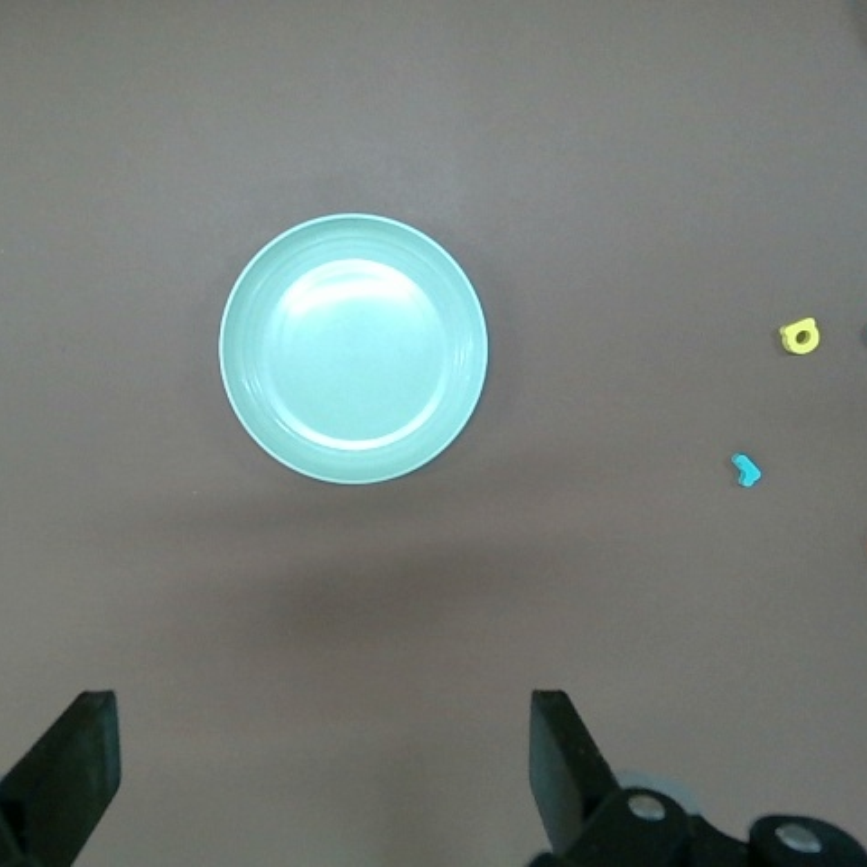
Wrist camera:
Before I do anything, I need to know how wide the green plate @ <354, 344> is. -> approximately 19.5 cm
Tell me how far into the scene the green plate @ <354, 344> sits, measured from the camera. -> approximately 53.2 cm
